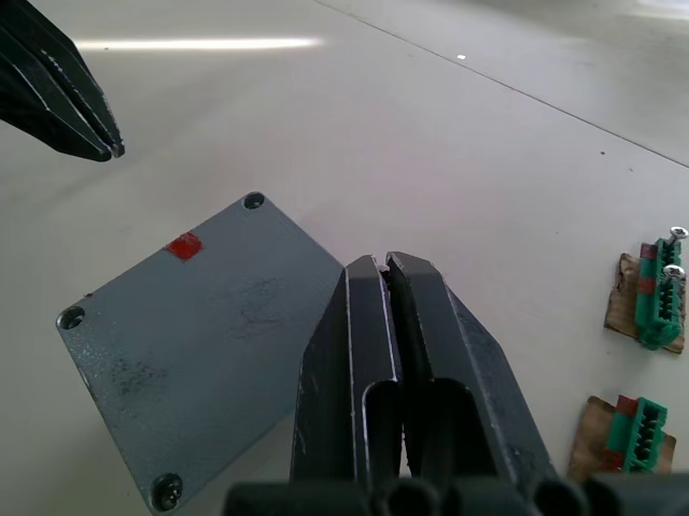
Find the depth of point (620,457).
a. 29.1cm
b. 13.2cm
b. 13.2cm
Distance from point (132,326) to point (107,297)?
1.6cm
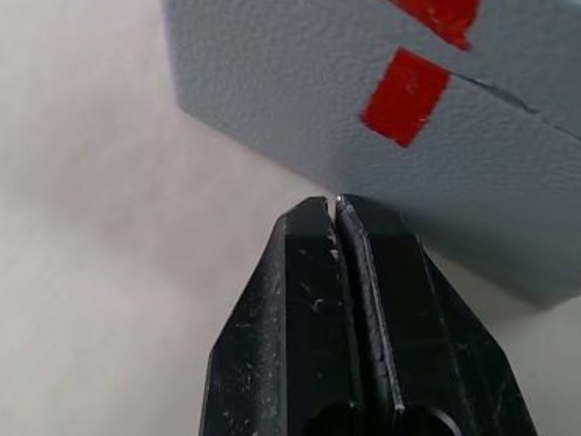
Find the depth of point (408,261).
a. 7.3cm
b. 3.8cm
a. 7.3cm
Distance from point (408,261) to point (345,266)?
0.7cm
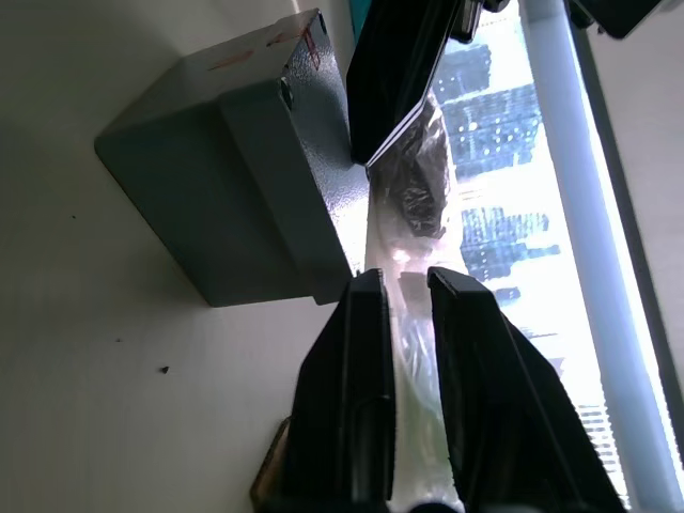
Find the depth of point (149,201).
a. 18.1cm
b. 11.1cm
b. 11.1cm
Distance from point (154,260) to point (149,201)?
1.7cm
